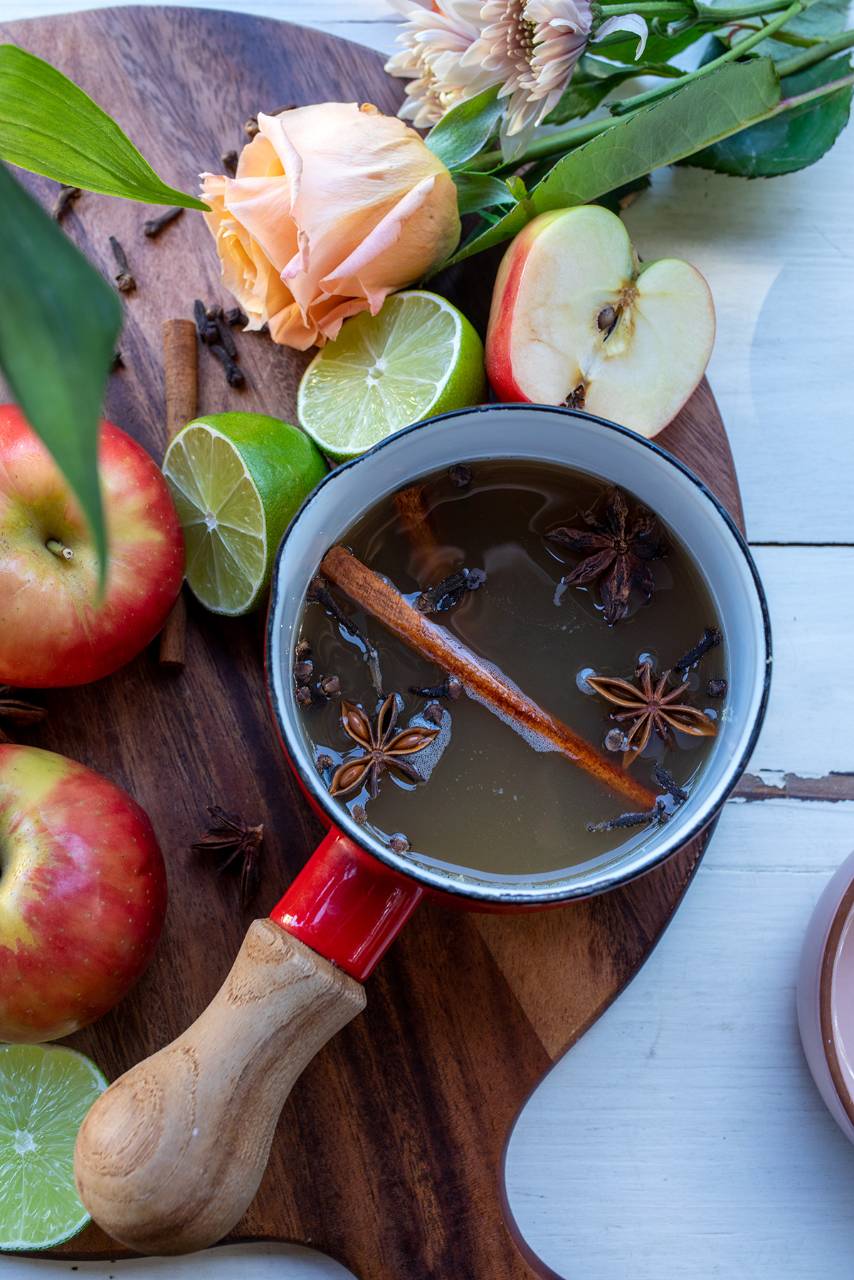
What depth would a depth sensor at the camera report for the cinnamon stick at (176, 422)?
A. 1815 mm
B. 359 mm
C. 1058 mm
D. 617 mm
B
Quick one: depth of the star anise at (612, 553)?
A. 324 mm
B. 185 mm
A
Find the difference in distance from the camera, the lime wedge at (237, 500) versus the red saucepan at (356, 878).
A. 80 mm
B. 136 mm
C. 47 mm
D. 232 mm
C
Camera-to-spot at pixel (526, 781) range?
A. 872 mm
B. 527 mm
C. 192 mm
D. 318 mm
D
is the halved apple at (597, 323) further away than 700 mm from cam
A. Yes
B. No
B
